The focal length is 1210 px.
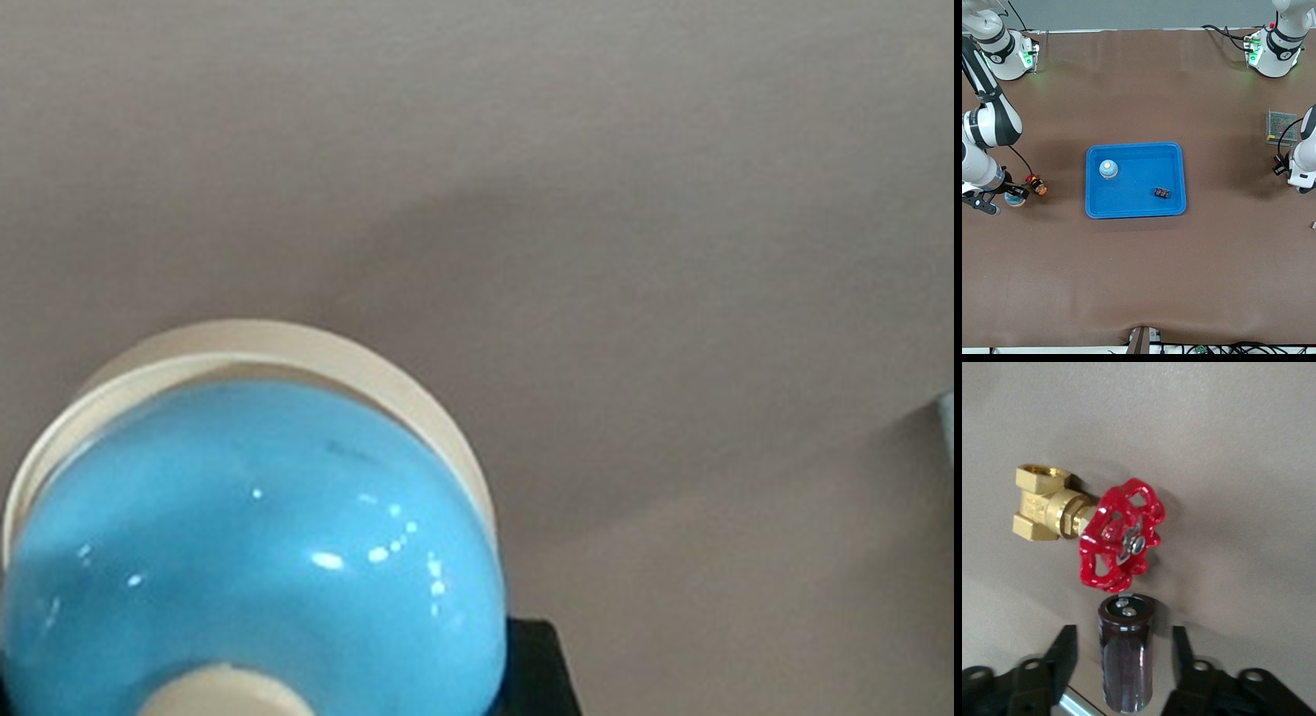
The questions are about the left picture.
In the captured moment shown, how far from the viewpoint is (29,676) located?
0.127m

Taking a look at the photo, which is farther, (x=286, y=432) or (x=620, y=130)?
(x=620, y=130)

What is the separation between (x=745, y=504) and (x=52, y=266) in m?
0.129

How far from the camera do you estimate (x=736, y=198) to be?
209 millimetres

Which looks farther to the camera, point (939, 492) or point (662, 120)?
point (939, 492)

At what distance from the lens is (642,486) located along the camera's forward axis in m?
0.221

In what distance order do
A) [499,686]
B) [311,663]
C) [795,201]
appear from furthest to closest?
[795,201] → [499,686] → [311,663]

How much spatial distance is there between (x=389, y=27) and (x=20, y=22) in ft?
0.199

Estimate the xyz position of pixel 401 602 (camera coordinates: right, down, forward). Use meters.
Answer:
(-0.008, 0.025, 0.126)

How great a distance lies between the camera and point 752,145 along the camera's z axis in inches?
8.15

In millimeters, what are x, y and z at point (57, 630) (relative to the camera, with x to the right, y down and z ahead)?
(-43, 28, 123)

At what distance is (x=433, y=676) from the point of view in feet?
0.423

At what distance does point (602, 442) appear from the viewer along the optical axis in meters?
0.218

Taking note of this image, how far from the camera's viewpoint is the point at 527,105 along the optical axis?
0.658 feet

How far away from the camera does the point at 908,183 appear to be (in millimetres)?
212

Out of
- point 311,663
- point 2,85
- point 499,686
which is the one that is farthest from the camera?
point 2,85

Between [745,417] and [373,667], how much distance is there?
0.113m

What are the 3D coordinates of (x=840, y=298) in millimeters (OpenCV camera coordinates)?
(62, -11, 216)

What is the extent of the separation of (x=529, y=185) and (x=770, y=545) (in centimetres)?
7.9

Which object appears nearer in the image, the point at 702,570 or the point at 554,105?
the point at 554,105

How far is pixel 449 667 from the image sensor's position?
0.427 feet

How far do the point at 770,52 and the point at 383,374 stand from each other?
0.096 m

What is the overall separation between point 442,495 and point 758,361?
0.328 ft
